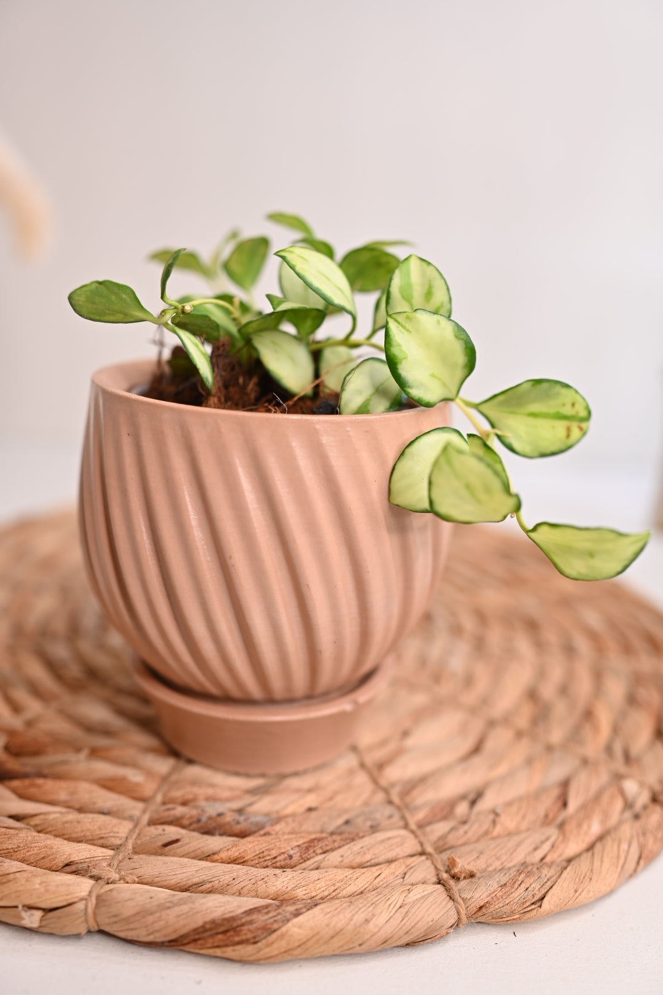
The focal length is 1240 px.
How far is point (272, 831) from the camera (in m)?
0.373
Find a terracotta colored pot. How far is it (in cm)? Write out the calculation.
Location: (253, 558)
Edges: (97, 373), (363, 701)
Size in pixels = √((363 − 97)² + (701 − 373)²) = 422 px
Real size ≈ 12.1 cm
Distance = focal length × real size / size in pixels = 1240 × 12.1 / 422 = 35.6 cm
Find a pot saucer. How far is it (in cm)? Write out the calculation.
Location: (259, 725)
Edges: (160, 722), (357, 726)
Size in pixels = √((357 − 160)² + (726 − 722)²) = 197 px
Real size ≈ 6.3 cm
Distance = focal length × real size / size in pixels = 1240 × 6.3 / 197 = 39.7 cm
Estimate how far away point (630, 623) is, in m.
0.517
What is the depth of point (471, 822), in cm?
38.2
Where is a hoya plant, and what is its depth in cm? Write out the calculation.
Location: (379, 375)
Edges: (160, 252), (645, 534)
Size in pixels = √((645 − 160)² + (534 − 252)²) = 561 px
Real size ≈ 15.8 cm
Distance = focal length × real size / size in pixels = 1240 × 15.8 / 561 = 34.9 cm
